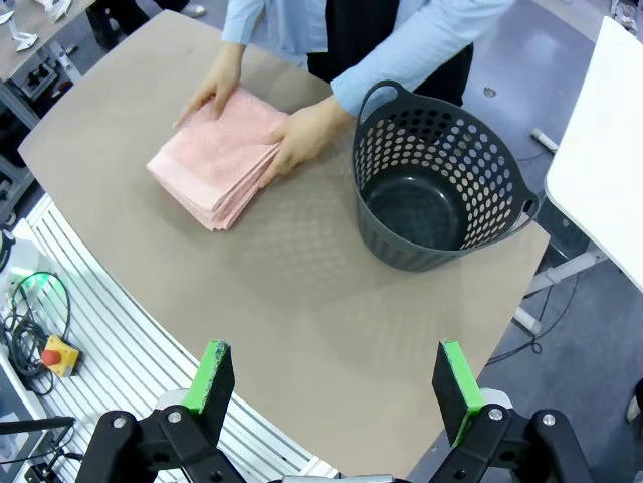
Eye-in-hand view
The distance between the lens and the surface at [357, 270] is 62.4 centimetres.
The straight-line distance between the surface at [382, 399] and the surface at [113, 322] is 61.6 centimetres.
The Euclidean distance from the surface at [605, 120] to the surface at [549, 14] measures 233.8 centimetres.
